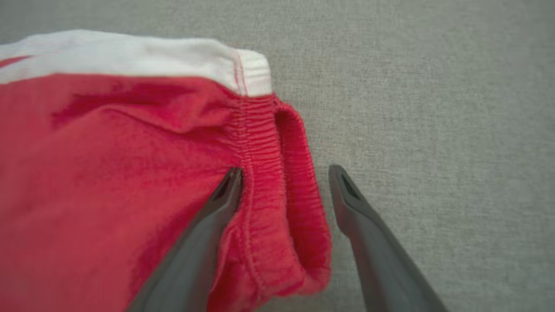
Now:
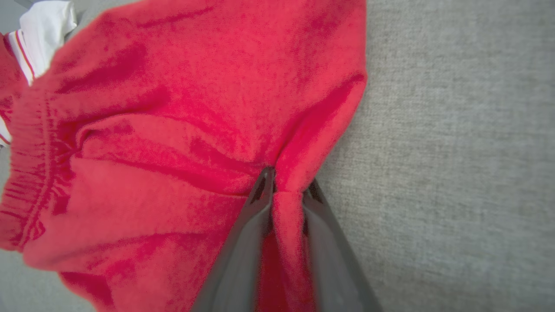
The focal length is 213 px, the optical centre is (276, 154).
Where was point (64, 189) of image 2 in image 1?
out of view
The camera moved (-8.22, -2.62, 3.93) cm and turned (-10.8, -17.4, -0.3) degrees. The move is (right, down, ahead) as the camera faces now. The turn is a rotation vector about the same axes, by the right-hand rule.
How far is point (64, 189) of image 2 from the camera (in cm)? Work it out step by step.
Match in image 1: out of view, so can't triangulate
Depth by eye: about 14.9 cm
